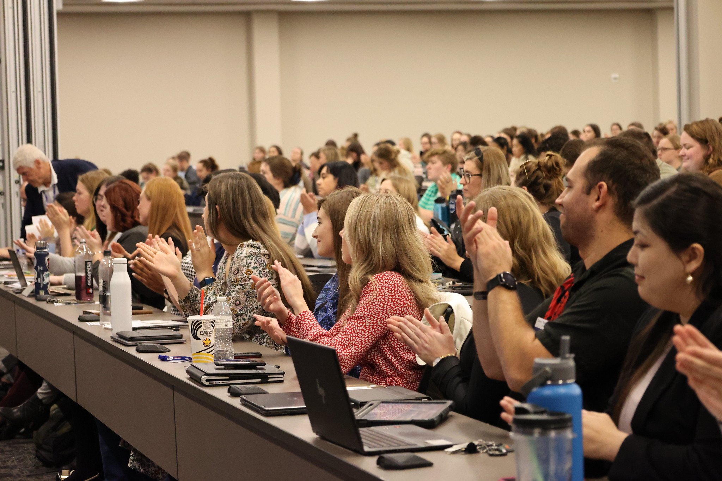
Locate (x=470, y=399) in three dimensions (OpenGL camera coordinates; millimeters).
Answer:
(259, -376, -3831)

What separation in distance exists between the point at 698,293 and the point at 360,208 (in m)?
2.26

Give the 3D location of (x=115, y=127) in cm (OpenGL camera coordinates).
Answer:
(-436, 200, -2878)

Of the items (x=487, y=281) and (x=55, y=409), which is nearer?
(x=487, y=281)

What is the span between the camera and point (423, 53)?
1171 inches

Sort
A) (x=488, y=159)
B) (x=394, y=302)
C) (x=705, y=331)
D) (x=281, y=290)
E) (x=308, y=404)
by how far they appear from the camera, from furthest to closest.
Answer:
(x=488, y=159) > (x=281, y=290) > (x=394, y=302) > (x=308, y=404) > (x=705, y=331)

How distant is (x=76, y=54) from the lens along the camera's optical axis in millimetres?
28034

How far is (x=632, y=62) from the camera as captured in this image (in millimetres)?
30663

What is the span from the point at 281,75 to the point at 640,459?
2672 centimetres

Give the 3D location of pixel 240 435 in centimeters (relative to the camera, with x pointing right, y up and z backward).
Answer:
(-28, -46, -380)

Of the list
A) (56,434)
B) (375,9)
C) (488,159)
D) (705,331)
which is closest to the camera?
(705,331)

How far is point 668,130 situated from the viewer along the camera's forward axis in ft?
62.7

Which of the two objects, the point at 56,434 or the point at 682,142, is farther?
the point at 682,142

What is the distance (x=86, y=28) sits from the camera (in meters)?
27.9

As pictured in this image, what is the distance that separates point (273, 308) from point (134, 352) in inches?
18.4

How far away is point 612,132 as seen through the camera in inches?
977

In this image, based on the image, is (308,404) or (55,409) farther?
(55,409)

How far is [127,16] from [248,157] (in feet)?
11.1

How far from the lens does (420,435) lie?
3.22 meters

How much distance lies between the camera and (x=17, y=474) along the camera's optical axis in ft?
23.9

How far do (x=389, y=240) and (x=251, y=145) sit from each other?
2448cm

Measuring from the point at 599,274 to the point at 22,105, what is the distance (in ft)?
34.4

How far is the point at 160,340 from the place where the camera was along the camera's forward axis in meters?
5.45
